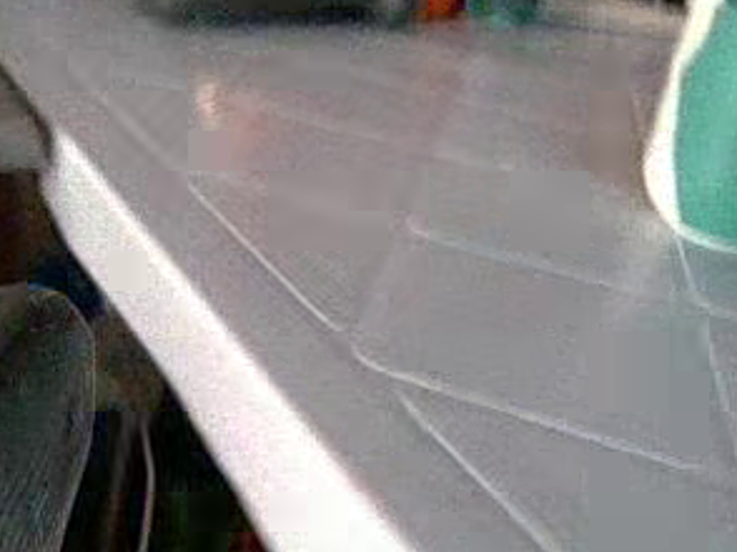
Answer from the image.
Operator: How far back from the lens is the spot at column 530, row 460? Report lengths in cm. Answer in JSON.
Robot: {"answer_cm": 26}
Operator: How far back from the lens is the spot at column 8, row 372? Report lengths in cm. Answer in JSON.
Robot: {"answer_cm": 8}
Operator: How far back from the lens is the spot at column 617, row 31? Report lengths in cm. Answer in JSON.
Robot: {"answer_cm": 83}
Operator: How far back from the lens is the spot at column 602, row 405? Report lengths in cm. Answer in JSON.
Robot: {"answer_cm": 29}
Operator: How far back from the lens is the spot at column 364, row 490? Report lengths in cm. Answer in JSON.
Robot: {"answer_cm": 24}
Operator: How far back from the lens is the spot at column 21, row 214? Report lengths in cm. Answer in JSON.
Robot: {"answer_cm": 44}
